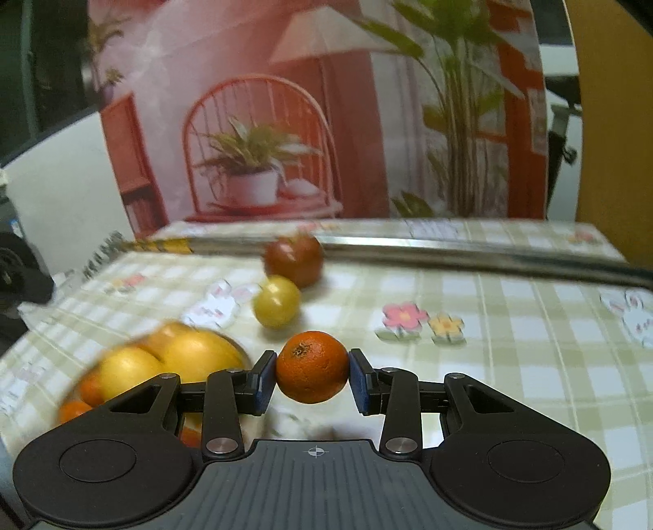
With pixel (107,381) set to zero depth, pixel (142,62) sits at 16.2 inches.
From the lens, pixel (219,403) is about 3.1 inches away.
Pixel (423,328) lies at roughly 10.0 inches from the camera.
The distance between the camera and pixel (419,275) comes out to 12.8 inches.
Pixel (298,435) appears at a camera distance of 7.3 inches.
The z-distance from the camera to pixel (289,465) is 2.0 inches.
